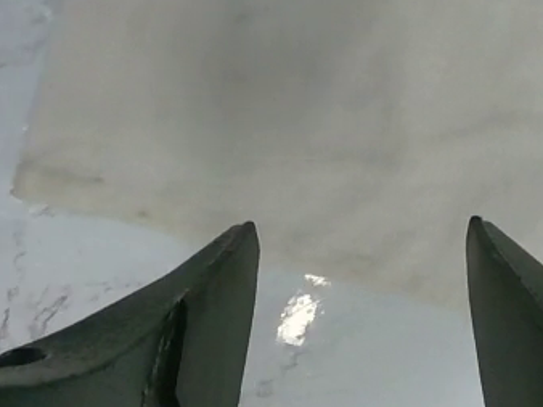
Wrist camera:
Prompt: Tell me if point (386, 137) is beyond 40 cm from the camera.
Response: No

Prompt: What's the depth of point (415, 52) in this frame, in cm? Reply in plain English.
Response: Looking through the camera, point (415, 52) is about 17.9 cm away.

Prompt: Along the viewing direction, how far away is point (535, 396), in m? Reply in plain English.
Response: Point (535, 396) has a depth from the camera of 0.088 m.

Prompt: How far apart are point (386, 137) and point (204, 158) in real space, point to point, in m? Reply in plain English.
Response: The estimated distance from point (204, 158) to point (386, 137) is 0.054 m.

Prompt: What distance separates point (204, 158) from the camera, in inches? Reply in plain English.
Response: The distance from the camera to point (204, 158) is 7.4 in.

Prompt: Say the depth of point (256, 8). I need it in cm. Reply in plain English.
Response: Measured from the camera, point (256, 8) is 17.2 cm away.

